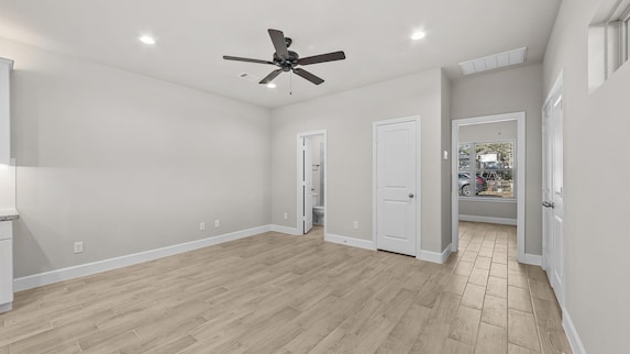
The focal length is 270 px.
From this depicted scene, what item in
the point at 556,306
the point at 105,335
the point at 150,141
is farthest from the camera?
the point at 150,141

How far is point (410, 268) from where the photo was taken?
359cm

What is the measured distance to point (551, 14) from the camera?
254 centimetres

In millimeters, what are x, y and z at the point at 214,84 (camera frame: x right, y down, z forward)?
(-1649, -1530, 4306)

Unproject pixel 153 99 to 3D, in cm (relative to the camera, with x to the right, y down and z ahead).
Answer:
(-247, -119, 399)

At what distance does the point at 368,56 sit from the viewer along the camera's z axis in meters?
3.37

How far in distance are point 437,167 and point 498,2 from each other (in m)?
2.04

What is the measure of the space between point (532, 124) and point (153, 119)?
18.1 ft

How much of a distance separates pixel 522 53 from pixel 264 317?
4206 mm

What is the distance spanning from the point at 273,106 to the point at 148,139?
2.54 m

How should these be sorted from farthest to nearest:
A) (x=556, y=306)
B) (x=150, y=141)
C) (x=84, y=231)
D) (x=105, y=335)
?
(x=150, y=141) → (x=84, y=231) → (x=556, y=306) → (x=105, y=335)

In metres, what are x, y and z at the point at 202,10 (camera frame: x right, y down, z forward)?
(-1.03, -1.53, 2.39)

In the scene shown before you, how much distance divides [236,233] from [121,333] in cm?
302

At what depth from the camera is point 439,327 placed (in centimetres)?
229

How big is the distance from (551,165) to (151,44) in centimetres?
476

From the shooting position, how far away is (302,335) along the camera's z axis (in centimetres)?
216

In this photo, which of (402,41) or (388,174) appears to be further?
(388,174)

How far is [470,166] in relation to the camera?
752 cm

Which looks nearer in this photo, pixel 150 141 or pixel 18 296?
pixel 18 296

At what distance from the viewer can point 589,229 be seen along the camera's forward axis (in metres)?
1.71

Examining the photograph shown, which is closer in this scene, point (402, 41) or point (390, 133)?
point (402, 41)

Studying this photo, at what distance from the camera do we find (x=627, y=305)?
122 cm

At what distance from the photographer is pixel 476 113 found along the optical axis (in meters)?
4.17
